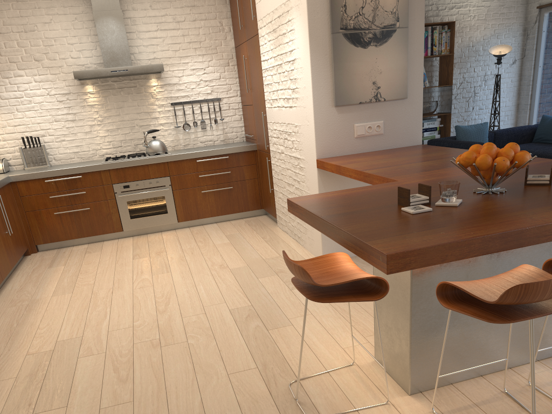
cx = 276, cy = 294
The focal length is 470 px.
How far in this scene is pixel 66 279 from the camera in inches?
180

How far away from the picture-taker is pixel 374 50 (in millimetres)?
3739

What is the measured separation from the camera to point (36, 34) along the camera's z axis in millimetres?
5347

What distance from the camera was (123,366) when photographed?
2.90 m

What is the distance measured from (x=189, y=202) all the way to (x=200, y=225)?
0.33 metres

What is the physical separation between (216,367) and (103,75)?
4.12 metres

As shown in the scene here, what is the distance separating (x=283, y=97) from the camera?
447cm

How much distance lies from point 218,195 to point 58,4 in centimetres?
273

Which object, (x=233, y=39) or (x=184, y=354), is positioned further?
(x=233, y=39)

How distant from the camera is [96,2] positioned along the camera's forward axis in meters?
5.15

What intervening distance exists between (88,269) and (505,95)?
7233 mm

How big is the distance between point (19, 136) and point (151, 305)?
11.3ft

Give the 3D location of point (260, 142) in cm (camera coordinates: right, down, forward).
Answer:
(-18, -183, 562)

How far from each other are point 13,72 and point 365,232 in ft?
17.9

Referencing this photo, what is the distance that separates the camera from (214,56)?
19.4 feet

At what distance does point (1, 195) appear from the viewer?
487 cm

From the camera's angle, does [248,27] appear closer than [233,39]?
Yes

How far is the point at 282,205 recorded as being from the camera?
5.23 meters

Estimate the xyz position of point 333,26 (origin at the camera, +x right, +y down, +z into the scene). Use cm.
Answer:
(44, -205, 359)

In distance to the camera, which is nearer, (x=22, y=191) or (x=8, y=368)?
(x=8, y=368)

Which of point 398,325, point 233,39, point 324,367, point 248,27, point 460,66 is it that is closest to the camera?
point 398,325

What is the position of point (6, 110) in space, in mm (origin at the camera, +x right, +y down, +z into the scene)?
(-3165, -2161, 5524)

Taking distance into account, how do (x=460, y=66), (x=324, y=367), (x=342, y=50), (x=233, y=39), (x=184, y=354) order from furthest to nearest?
(x=460, y=66)
(x=233, y=39)
(x=342, y=50)
(x=184, y=354)
(x=324, y=367)
